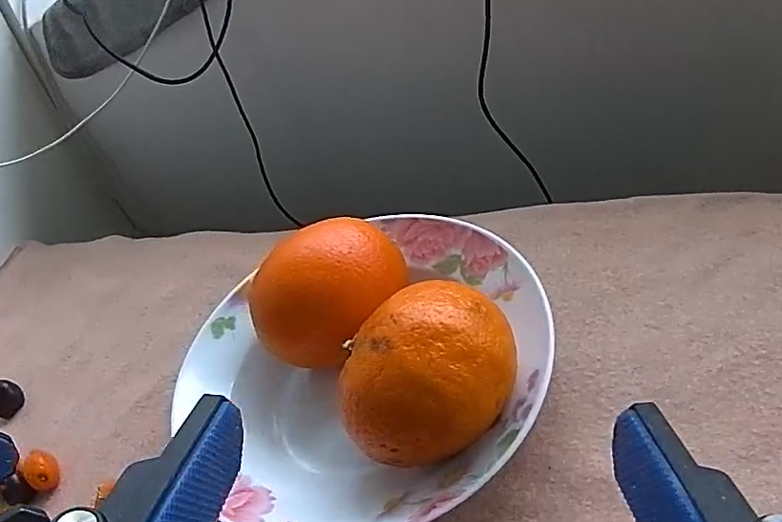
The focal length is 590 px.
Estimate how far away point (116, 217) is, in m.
0.67
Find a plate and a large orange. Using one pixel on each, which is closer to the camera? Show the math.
Plate: pixel (305, 488), depth ~ 23.0 cm
Large orange: pixel (427, 380), depth ~ 18.7 cm
Comparison: 18.7 < 23.0
Closer to the camera: large orange
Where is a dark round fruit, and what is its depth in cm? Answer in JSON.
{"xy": [8, 398], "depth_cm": 33.2}
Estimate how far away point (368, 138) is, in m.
0.49
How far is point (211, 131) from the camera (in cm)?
52.9
